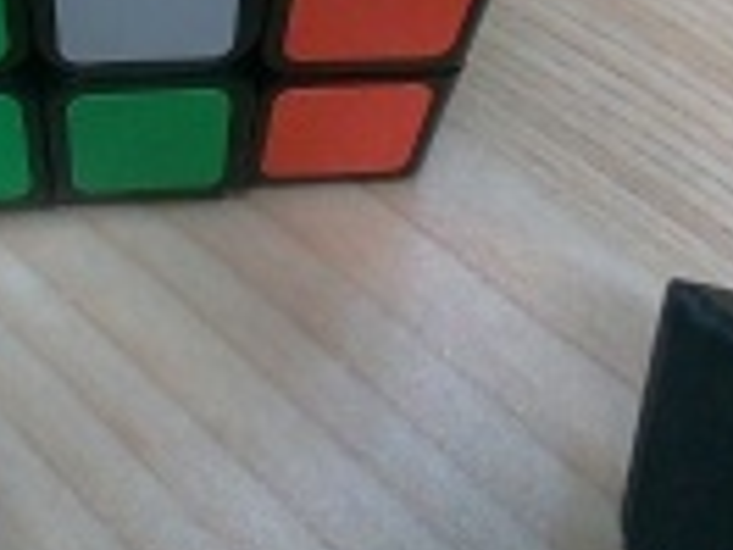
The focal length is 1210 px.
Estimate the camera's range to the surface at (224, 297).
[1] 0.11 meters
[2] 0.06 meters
1
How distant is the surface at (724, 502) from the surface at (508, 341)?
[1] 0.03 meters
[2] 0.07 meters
1
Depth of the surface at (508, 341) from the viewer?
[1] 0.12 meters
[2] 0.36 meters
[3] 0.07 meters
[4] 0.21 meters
1
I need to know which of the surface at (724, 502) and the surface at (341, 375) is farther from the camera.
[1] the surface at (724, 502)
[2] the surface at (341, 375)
2
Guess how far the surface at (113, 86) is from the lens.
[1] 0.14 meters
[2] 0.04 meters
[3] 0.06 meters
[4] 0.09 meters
4
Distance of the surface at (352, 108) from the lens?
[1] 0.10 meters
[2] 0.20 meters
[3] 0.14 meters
1
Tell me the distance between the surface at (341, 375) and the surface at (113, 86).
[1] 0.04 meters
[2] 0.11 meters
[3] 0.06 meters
1
